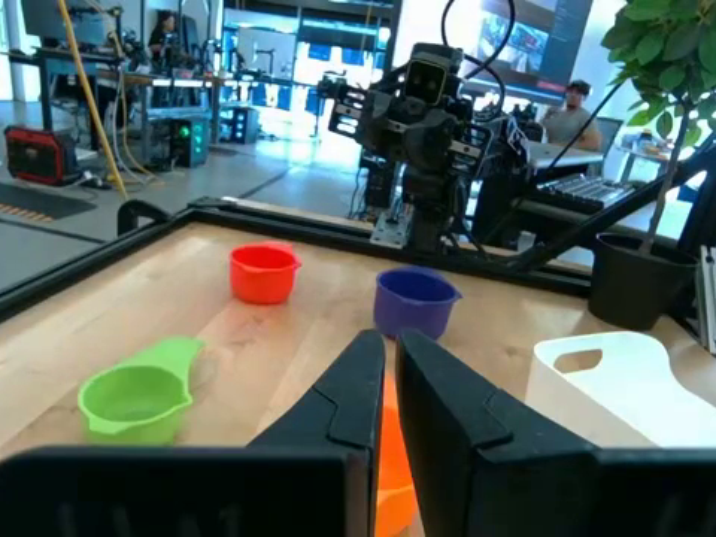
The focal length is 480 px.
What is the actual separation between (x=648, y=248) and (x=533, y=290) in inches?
6.12

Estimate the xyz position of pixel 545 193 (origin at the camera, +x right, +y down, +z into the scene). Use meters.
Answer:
(0.365, -0.147, 0.953)

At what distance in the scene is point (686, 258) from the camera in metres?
0.650

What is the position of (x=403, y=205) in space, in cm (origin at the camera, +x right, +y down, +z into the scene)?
(7.1, -10.0, 76.9)

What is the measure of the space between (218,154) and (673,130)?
4.872 m

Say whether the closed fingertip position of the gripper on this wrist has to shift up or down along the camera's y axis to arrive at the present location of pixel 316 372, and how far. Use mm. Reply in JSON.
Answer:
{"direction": "down", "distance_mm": 70}

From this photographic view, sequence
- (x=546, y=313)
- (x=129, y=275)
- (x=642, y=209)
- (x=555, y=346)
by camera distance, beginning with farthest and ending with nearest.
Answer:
1. (x=642, y=209)
2. (x=546, y=313)
3. (x=129, y=275)
4. (x=555, y=346)

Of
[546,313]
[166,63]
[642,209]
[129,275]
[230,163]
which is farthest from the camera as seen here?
[230,163]

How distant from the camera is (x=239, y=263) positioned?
506 millimetres

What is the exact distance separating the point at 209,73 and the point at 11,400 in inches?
173.16

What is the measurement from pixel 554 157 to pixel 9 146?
3702 millimetres

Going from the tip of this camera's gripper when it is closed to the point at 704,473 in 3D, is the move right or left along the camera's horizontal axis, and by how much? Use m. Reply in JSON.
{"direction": "right", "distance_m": 0.018}

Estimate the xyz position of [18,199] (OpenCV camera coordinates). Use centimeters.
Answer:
(-222.9, -45.6, 308.1)

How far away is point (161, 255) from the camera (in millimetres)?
603

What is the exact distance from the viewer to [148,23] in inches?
149.85

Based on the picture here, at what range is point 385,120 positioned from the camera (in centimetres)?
54.0

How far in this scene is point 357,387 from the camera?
0.076 meters

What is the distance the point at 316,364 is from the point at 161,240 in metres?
0.338

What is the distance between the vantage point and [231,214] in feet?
2.503

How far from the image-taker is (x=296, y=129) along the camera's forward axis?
16.102ft

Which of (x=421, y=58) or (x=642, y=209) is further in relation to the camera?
(x=642, y=209)

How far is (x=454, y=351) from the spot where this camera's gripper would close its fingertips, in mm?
401

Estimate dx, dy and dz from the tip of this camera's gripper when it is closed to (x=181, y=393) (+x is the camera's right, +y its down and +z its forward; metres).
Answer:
(-0.125, 0.063, 0.207)

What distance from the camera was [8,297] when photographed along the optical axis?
1.366 ft

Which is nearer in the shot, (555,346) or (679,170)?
(555,346)

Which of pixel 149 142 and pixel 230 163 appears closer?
pixel 149 142

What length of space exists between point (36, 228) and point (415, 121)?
9.318 ft
